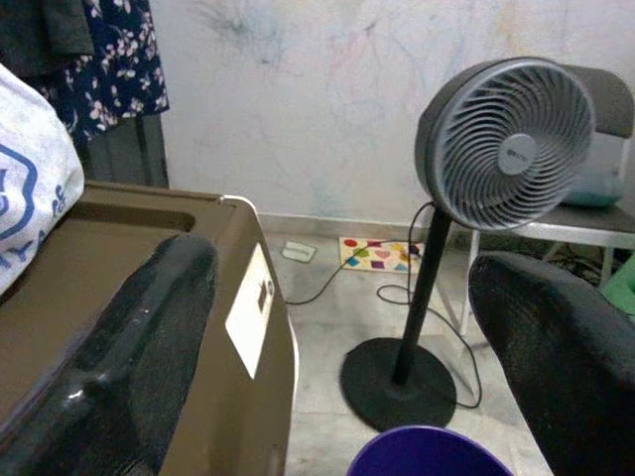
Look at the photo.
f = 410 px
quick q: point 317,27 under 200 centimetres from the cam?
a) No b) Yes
b)
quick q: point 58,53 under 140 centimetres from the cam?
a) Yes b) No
a)
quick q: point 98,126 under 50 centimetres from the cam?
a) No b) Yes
a)
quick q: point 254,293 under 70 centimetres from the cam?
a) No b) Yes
b)
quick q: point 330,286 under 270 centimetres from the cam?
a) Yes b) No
a)
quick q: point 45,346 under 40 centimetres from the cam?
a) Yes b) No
a)
